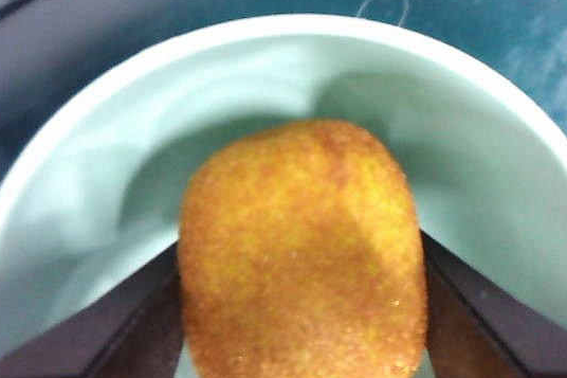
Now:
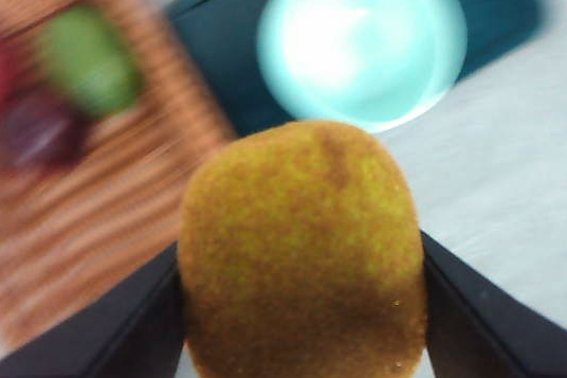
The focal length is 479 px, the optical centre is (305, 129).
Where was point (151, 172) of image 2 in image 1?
out of view
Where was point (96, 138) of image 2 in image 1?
out of view
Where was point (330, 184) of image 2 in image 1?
moved
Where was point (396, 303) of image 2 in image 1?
moved
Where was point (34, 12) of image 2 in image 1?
out of view
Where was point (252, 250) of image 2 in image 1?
moved
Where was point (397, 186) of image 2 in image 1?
moved
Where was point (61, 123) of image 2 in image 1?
out of view
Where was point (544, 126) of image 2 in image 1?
out of view
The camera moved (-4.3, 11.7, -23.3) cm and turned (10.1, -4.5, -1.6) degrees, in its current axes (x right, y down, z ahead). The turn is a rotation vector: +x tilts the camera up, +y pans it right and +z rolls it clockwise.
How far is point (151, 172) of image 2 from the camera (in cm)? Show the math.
Same point in image 1: out of view, so can't triangulate
Depth by eye ≈ 36.5 cm
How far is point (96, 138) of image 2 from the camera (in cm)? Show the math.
Same point in image 1: out of view, so can't triangulate
Depth by eye ≈ 36.7 cm
